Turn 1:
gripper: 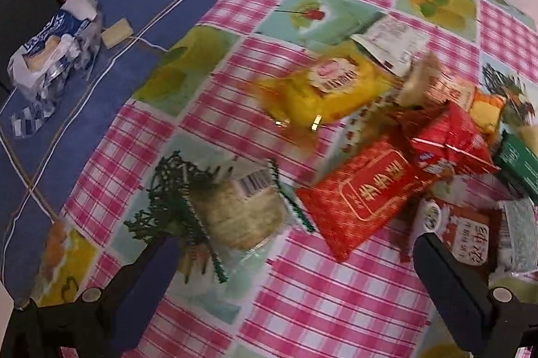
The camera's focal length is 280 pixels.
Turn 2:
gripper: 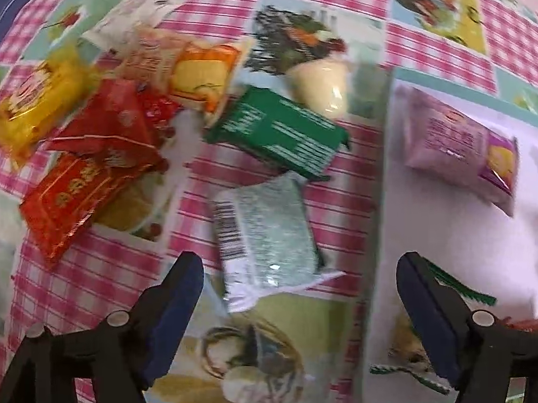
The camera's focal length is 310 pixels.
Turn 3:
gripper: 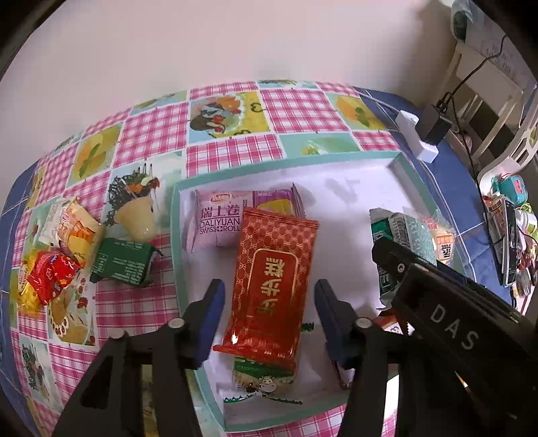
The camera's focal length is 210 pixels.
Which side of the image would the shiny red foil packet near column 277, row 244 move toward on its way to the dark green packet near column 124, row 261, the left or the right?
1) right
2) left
2) left
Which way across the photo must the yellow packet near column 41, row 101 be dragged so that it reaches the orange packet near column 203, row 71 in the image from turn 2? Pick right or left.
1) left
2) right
2) right
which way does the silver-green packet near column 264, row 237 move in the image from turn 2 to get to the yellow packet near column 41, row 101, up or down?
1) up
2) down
1) up
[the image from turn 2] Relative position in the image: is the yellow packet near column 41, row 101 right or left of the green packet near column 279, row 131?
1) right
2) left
2) left
